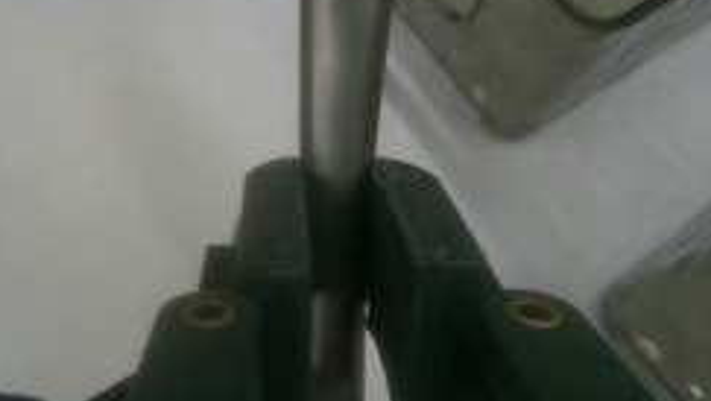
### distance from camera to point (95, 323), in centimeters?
19.9 cm

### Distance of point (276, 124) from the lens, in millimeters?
224 mm

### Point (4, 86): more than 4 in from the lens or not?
yep

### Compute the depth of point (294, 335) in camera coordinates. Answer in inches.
2.9 in

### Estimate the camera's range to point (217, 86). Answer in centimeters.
22.6 cm

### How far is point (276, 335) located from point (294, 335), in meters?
0.002 m

